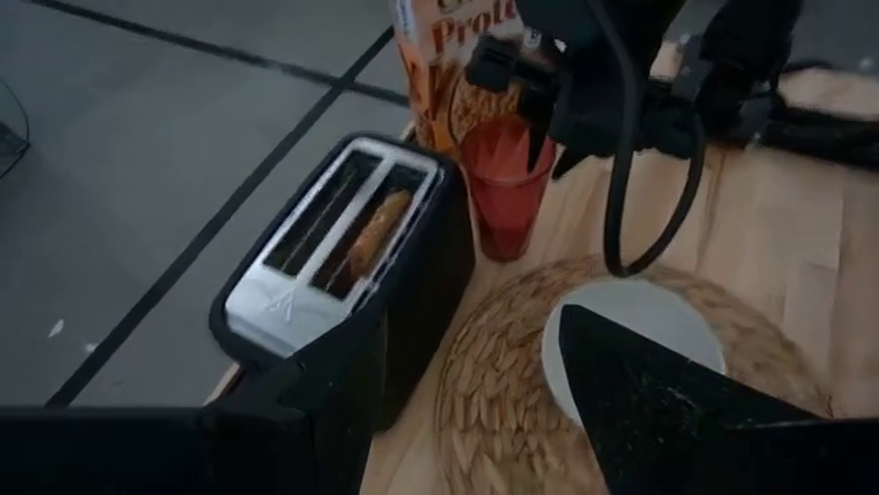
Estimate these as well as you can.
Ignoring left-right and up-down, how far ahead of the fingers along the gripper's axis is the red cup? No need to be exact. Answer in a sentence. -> The approach-axis offset between the TCP and the red cup is 31 cm.
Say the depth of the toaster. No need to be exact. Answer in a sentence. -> The toaster has a depth from the camera of 34 cm.
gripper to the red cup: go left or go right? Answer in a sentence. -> Aligning the TCP with the red cup requires a shift to the right.
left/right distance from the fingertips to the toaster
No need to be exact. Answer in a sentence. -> Compared with the fingertips, the toaster sits off to the side by 7 cm left.
